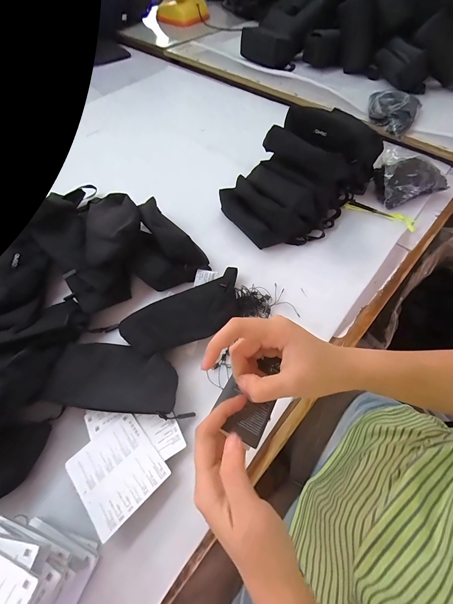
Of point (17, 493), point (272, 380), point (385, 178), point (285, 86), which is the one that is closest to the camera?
point (272, 380)

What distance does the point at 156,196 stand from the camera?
0.818 meters

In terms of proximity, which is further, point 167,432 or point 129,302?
point 129,302

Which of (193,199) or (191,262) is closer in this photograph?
(191,262)

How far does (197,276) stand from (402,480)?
15.67 inches

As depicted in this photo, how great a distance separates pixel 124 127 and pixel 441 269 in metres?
1.201

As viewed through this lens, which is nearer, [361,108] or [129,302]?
[129,302]

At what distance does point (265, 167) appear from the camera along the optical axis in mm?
558

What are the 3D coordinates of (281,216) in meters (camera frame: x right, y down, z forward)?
(0.112, -0.174, 0.528)

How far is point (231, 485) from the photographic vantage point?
0.200m

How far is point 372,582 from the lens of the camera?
0.232 m

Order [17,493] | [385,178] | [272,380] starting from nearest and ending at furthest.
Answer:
[272,380]
[17,493]
[385,178]

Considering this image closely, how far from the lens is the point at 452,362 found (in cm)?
28.9

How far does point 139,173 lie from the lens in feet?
2.637

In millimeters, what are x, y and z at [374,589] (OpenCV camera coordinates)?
(119, 228, 227)

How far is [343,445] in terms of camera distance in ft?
1.304

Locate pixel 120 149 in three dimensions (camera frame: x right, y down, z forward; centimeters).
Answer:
(-38.0, -55.8, 98.6)

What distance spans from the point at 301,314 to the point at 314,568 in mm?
311

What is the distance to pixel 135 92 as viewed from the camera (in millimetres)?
999

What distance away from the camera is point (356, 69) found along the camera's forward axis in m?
0.858

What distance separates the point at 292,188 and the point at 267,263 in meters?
0.159

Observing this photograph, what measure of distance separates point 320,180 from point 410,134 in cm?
39.2

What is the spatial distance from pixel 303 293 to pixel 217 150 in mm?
517
